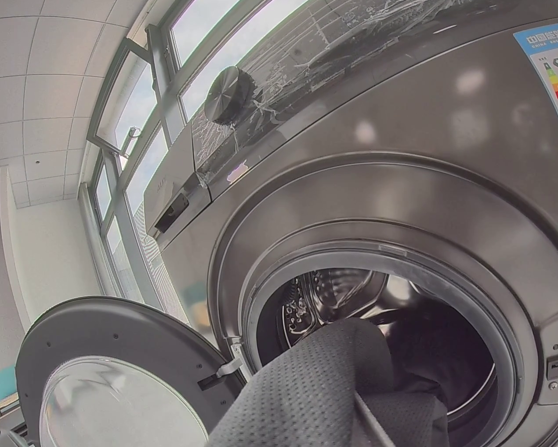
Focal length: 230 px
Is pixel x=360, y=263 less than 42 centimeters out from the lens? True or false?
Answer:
True.
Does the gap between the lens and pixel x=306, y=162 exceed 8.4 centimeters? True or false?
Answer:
True.
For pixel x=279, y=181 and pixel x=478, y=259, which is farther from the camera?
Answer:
pixel x=279, y=181
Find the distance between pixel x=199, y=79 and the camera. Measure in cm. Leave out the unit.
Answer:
136.8
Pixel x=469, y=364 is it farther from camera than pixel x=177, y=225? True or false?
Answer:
False.
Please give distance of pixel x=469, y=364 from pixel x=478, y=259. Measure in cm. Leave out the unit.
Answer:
21.6
